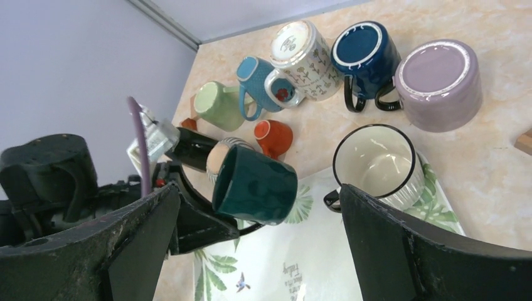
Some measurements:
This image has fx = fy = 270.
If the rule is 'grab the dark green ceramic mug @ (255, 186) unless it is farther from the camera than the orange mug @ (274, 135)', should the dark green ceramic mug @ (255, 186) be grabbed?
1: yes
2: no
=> 1
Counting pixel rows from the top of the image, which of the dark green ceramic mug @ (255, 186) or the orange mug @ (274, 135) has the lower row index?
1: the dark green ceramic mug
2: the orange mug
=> 2
